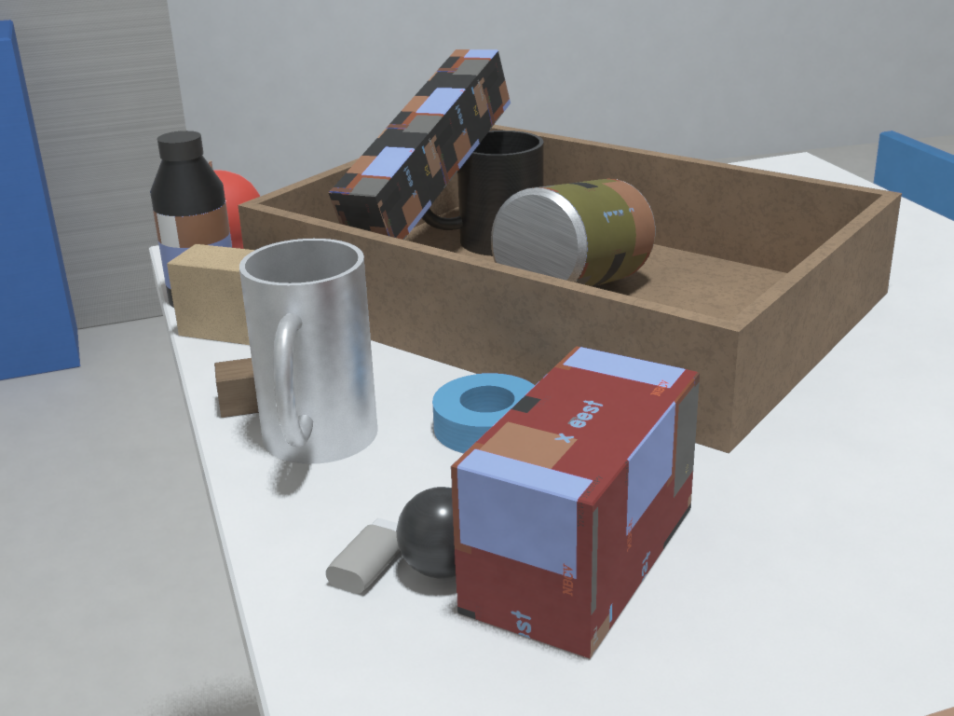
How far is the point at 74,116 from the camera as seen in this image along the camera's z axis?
7.320 feet

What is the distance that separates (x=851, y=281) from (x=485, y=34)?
2433mm

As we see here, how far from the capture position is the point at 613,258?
2.541 ft

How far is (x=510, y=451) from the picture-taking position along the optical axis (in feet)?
1.611

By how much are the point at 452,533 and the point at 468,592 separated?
27 mm

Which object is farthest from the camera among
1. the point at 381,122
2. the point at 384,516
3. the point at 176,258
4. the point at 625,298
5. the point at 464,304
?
the point at 381,122

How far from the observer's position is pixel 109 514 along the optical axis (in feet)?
5.906

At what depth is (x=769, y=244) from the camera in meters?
0.849

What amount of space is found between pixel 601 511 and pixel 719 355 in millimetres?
180

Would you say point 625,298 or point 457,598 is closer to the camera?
point 457,598

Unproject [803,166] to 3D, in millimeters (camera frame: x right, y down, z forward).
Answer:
(309, -181, 1082)

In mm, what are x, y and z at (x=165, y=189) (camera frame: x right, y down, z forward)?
(-216, -116, 791)

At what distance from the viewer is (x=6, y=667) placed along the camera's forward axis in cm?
149.2

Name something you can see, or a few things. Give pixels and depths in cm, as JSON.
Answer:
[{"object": "block", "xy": [236, 388], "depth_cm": 68.0}, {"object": "bottle", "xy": [186, 199], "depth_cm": 79.0}]

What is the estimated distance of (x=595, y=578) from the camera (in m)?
0.475

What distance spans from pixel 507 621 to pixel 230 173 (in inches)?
20.34

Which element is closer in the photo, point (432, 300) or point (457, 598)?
point (457, 598)

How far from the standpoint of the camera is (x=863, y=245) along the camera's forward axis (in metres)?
0.742
